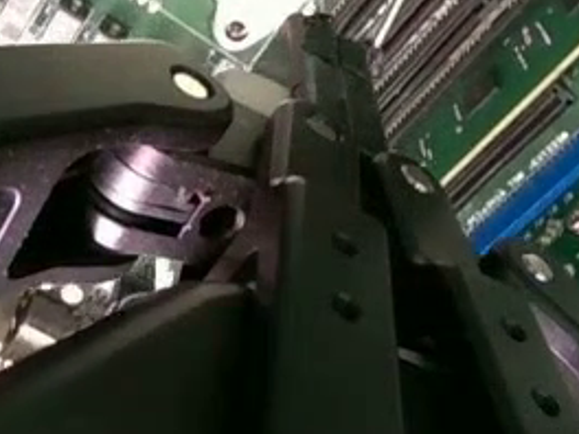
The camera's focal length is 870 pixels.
Work out which of the spot at pixel x=437, y=71 and the spot at pixel x=558, y=60 is closer to the camera. The spot at pixel x=558, y=60
Work out which of the spot at pixel x=159, y=233 and the spot at pixel x=18, y=12 is closer to the camera. The spot at pixel x=159, y=233
Work out which of the spot at pixel x=294, y=413 and the spot at pixel x=145, y=147 is closer to the camera. The spot at pixel x=294, y=413
